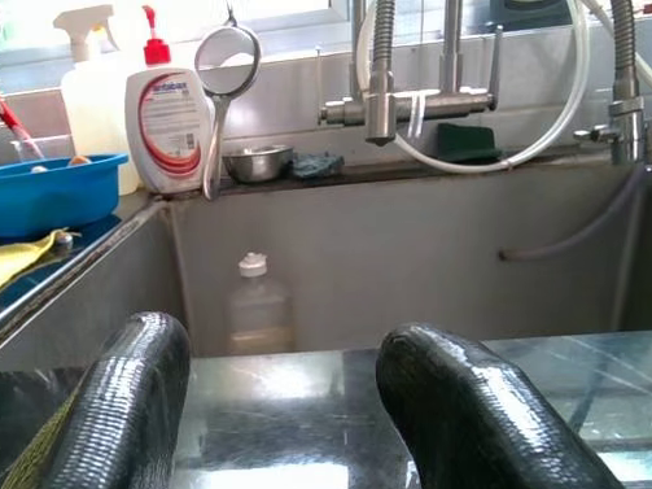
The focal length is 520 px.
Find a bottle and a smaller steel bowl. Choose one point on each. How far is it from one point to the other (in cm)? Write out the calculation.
Bottle: at (167, 110), depth: about 56.1 cm
Smaller steel bowl: at (257, 165), depth: about 57.9 cm
Gap in the image plane: about 11.1 cm
Depth gap = 57.9 - 56.1 = 1.8 cm
Distance = sqrt(gap in the image plane^2 + depth gap^2) = sqrt(11.1^2 + 1.8^2) = 11.2 cm
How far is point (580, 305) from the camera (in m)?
0.61
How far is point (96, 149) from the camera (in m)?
0.60
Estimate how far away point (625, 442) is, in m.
0.13
